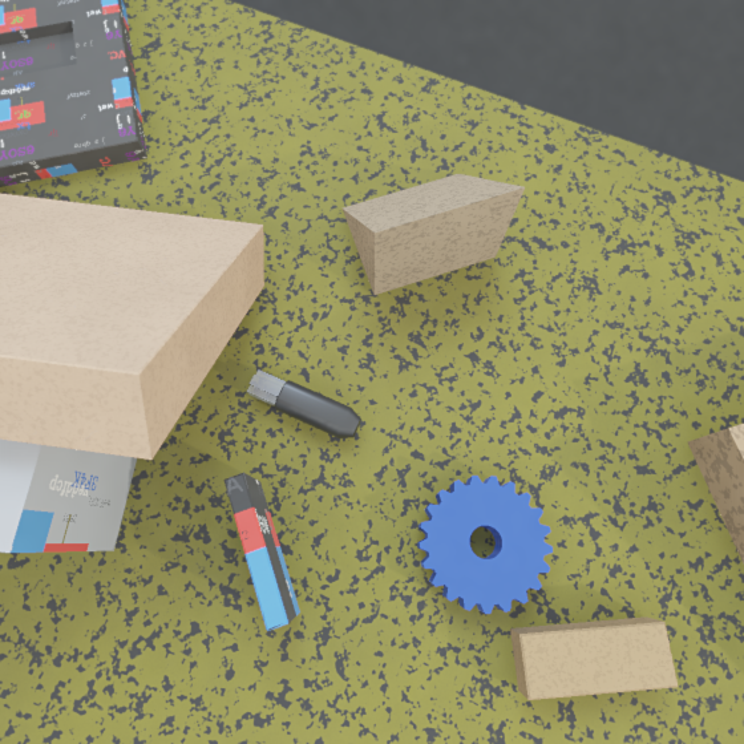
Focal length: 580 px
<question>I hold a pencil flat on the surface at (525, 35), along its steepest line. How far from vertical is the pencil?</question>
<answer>about 0 degrees</answer>
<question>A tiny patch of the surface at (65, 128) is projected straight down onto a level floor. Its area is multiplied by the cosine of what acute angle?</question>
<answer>about 0 degrees</answer>
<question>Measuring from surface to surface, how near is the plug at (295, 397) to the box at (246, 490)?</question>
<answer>about 3.2 cm</answer>
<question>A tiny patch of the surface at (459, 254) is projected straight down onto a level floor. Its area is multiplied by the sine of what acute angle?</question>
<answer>about 0 degrees</answer>
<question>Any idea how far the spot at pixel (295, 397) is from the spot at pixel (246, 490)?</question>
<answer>about 5.2 cm</answer>
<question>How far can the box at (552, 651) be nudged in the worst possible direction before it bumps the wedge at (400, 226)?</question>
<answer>about 16.6 cm</answer>
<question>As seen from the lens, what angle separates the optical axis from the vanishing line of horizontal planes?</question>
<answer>about 73 degrees</answer>
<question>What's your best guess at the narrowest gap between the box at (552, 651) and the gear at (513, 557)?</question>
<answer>about 0.9 cm</answer>
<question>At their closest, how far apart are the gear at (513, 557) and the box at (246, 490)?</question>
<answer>about 5.6 cm</answer>
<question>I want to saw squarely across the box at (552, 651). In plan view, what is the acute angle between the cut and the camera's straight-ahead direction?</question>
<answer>about 4 degrees</answer>
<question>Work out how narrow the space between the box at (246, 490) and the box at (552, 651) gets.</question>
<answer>about 9.0 cm</answer>
